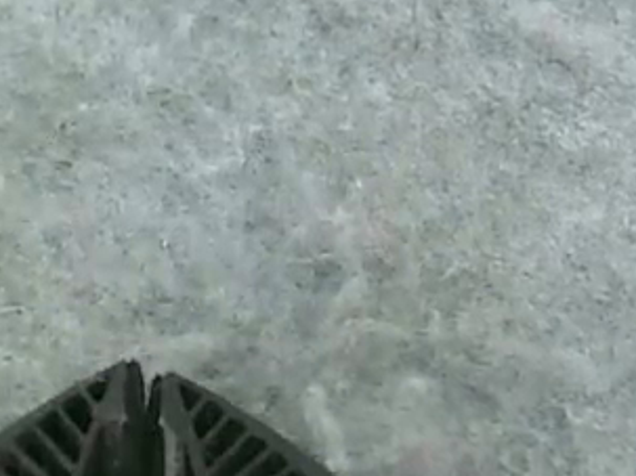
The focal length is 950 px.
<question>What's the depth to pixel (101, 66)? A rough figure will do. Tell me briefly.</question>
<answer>Maybe 19 centimetres.</answer>
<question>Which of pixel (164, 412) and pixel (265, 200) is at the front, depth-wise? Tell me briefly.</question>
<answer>I'd say pixel (164, 412).</answer>
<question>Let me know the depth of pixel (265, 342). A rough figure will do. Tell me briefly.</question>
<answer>Roughly 18 centimetres from the viewpoint.</answer>
